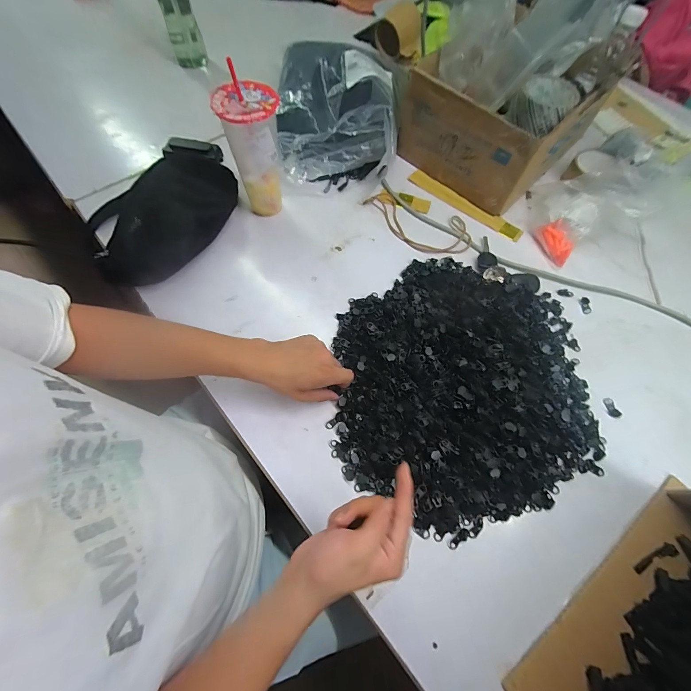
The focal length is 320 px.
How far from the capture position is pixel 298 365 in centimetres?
39.0

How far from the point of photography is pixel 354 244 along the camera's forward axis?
22.51 inches

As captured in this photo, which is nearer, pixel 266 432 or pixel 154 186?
pixel 266 432

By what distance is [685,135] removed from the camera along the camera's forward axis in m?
0.723

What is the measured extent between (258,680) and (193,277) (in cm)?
49.1

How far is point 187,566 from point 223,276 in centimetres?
40.2

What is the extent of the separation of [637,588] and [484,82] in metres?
0.809

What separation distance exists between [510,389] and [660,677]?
0.309 m

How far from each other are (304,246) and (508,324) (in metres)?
0.355

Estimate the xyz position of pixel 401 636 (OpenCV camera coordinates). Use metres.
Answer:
(0.061, 0.312, 0.347)

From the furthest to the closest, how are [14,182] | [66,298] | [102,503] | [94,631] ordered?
[14,182] > [66,298] > [102,503] > [94,631]

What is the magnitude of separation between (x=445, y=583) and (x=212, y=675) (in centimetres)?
24.8

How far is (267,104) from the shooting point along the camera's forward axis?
1.419 feet

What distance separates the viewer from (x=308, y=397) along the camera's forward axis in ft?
1.366

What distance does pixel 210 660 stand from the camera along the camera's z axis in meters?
0.260

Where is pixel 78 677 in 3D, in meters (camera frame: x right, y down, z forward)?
(-0.136, 0.169, 0.165)

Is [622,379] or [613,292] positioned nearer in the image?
[622,379]

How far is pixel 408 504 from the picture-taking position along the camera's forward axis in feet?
0.959

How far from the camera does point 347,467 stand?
0.413 metres

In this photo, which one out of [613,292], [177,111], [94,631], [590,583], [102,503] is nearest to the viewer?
[94,631]

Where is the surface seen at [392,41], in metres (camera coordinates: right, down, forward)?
(0.113, -0.728, 0.775)

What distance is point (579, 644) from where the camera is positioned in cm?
34.4

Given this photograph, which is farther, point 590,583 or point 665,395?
point 665,395
